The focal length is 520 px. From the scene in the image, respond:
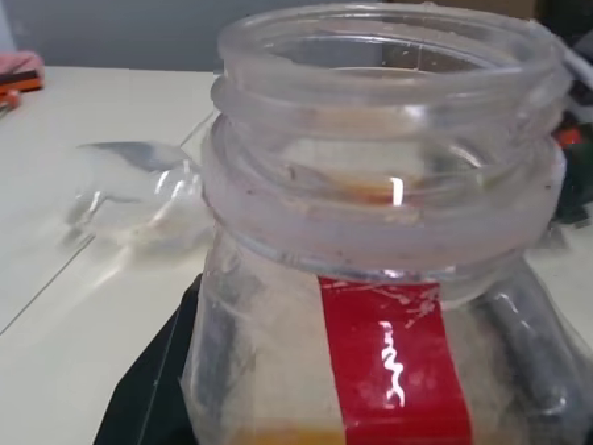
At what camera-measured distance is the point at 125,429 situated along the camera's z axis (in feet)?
0.20

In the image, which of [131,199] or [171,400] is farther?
[131,199]

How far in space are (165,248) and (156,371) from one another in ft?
0.92

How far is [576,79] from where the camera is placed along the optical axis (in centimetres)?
27.5

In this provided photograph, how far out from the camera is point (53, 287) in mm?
320

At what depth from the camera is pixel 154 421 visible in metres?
0.06

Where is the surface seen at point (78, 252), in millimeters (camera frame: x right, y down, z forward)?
(-146, 20, 350)

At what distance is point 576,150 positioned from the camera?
0.933 ft

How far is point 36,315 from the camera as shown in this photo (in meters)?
0.30

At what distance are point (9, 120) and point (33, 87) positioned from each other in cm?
10.0

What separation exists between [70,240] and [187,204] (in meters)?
0.10

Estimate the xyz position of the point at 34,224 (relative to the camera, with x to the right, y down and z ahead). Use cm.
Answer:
(-19.1, 0.1, 38.0)

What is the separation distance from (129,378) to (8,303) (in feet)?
0.94

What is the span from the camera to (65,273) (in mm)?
331

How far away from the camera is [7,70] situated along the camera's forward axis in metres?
0.65

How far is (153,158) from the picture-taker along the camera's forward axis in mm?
323

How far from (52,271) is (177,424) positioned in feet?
1.01

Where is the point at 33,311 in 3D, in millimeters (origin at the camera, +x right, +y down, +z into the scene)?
(-153, 52, 303)

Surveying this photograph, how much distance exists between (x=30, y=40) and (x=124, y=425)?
88.3 centimetres
